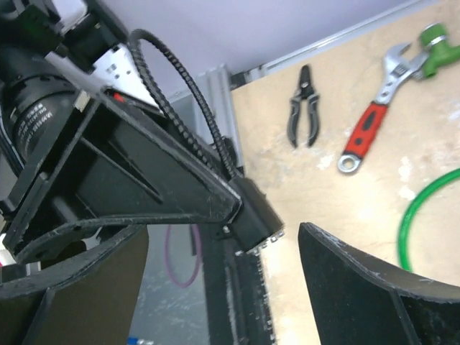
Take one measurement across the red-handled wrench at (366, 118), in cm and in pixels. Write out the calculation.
True size ≈ 21.6 cm
Endpoints: (337, 165), (404, 58)
Size in the image = sqrt((404 - 337)^2 + (165 - 58)^2) = 126 px
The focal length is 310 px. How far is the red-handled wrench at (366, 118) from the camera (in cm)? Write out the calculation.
Depth = focal length * true size / size in the image = 310 * 21.6 / 126 = 53.1 cm
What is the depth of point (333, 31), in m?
0.664
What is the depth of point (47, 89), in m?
0.188
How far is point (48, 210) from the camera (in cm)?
15.9
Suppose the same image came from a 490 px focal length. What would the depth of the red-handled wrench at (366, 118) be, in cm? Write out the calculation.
Depth = focal length * true size / size in the image = 490 * 21.6 / 126 = 84.0 cm
